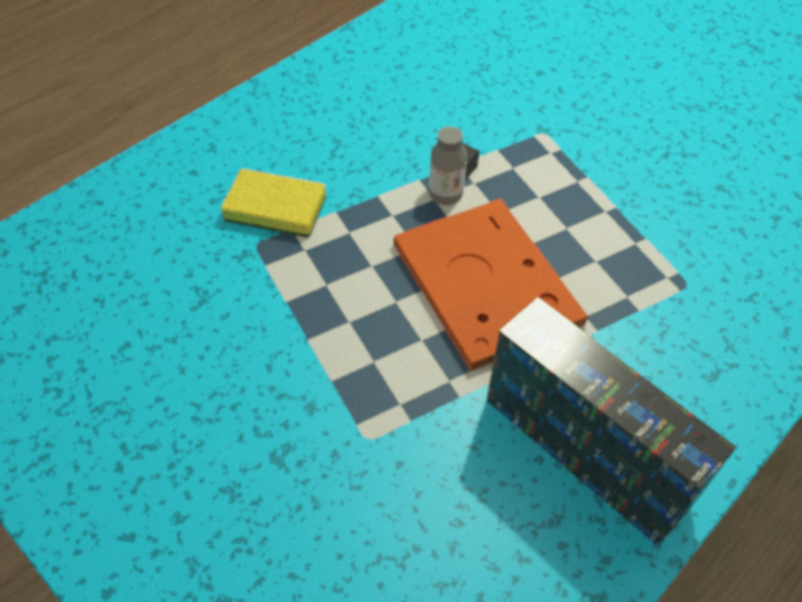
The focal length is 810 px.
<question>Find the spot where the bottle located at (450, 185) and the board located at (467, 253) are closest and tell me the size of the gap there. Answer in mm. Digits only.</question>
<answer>29</answer>
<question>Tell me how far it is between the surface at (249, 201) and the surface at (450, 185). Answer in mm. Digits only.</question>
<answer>246</answer>
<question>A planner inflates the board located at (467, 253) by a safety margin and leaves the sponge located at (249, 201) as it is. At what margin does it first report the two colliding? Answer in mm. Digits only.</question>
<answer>101</answer>
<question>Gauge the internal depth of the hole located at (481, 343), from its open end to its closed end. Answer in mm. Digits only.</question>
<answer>4</answer>
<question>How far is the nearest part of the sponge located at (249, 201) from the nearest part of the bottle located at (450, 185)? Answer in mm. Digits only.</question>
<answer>130</answer>
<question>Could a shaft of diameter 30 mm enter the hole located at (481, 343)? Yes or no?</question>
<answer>no</answer>
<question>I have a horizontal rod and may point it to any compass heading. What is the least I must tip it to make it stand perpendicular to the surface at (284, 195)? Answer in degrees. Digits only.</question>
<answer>90</answer>
